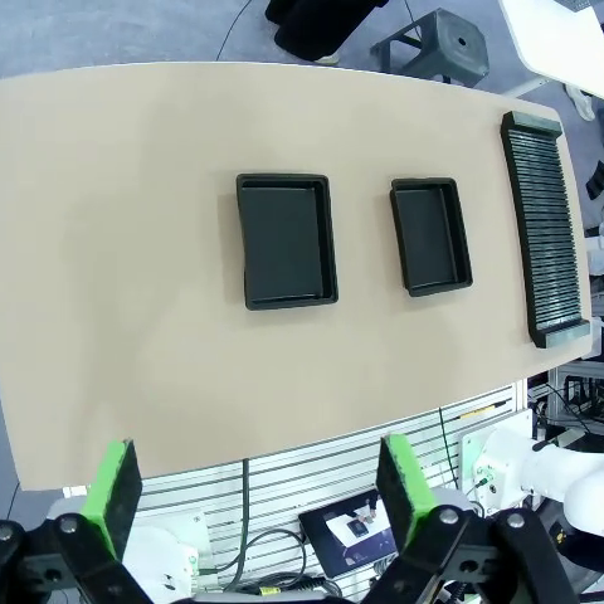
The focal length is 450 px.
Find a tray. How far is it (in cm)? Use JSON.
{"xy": [285, 208], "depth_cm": 65.5}
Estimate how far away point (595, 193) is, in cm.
211.7
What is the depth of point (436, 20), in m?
1.322
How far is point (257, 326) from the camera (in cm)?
64.6
